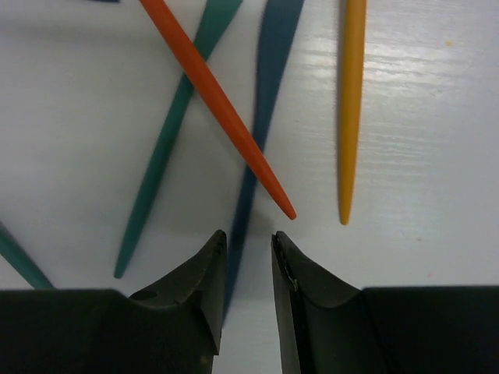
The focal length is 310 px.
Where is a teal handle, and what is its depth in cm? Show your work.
Location: (12, 252)
Edge pixels: (12, 266), (27, 254)
Span in pixels = sqrt((27 - 12)^2 + (266 - 254)^2) = 19 px
Physical span: about 1.1 cm
Depth = focal length * physical span / span in pixels = 310 * 1.1 / 19 = 17.9 cm
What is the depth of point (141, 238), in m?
0.161
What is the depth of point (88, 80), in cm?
13.3
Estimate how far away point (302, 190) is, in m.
0.147
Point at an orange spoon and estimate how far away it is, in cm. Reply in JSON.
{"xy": [195, 66], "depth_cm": 12.4}
